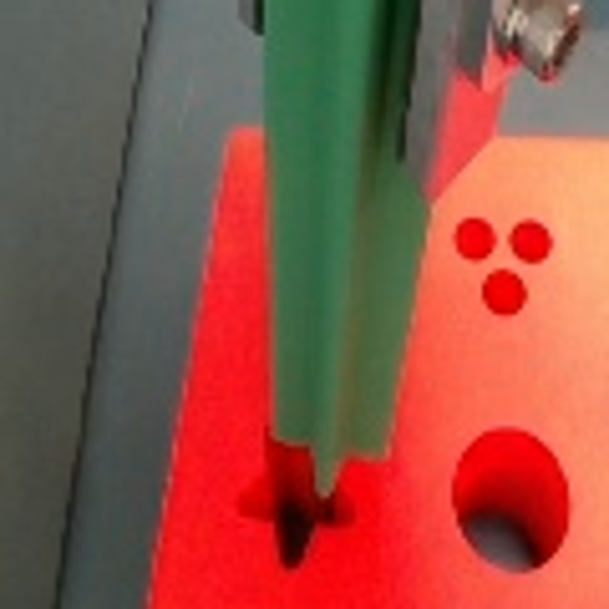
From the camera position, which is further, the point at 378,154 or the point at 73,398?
the point at 73,398

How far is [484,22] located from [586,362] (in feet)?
0.587

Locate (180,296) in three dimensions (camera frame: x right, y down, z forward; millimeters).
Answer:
(-54, -3, 350)

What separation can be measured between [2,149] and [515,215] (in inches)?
8.21

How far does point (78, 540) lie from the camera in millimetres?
307

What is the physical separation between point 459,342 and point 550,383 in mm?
31

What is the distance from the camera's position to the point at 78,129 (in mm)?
361

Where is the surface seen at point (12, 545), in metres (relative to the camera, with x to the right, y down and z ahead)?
(-0.103, 0.064, 0.286)

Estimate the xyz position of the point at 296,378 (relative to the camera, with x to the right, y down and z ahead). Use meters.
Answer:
(-0.002, 0.013, 0.198)

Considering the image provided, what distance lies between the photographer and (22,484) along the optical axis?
295mm

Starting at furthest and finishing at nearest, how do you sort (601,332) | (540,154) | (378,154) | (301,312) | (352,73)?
(540,154) > (601,332) > (301,312) > (378,154) > (352,73)

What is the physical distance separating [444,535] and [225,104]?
0.215m

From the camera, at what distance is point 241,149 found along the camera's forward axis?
31.7cm

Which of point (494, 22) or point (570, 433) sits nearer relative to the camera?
point (494, 22)

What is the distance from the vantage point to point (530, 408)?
0.852 ft

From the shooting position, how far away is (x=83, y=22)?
383 mm

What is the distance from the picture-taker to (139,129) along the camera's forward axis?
39.5cm

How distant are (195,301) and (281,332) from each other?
0.165 meters

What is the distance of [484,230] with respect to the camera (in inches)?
11.61

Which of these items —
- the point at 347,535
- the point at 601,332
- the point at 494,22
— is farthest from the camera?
the point at 601,332

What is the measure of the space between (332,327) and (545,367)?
11.7 cm

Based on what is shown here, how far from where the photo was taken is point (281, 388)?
204mm

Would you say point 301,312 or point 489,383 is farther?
point 489,383
